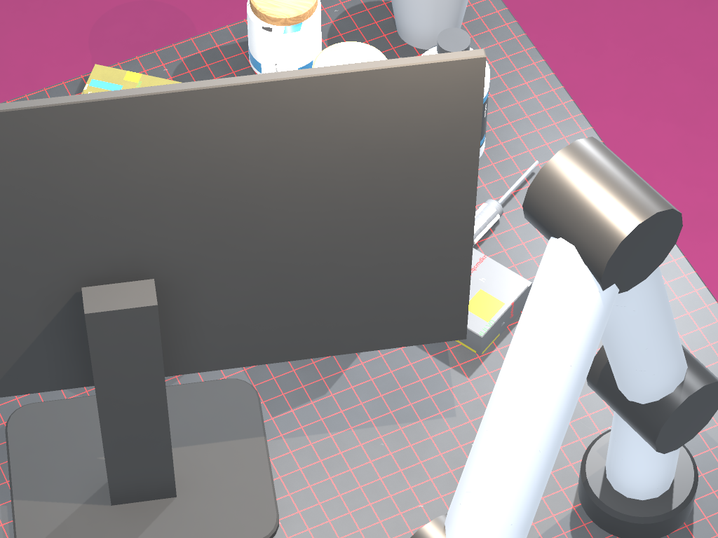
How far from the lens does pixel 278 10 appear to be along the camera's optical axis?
7.428 ft

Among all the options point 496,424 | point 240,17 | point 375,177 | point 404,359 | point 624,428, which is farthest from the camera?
point 240,17

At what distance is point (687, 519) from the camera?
2.04 metres

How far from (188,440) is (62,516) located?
127 mm

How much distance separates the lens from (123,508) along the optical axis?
2.03m

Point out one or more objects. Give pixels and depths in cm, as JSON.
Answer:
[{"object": "screwdriver", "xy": [493, 210], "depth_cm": 221.7}]

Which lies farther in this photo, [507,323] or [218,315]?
[507,323]

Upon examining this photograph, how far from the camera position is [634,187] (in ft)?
5.38

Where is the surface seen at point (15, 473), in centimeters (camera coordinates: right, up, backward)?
(-29.0, -17.3, -205.2)

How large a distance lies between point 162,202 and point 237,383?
0.37 m

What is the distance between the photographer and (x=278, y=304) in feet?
6.21

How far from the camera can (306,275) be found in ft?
6.13

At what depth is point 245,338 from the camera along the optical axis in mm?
1921

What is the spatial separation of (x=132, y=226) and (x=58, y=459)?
0.34 metres

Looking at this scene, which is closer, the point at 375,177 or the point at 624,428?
the point at 375,177

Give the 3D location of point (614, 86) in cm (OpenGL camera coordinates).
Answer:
(35.2, 25.1, -334.6)

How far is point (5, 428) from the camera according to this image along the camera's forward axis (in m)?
2.08

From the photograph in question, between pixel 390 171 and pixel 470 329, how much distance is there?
0.37m
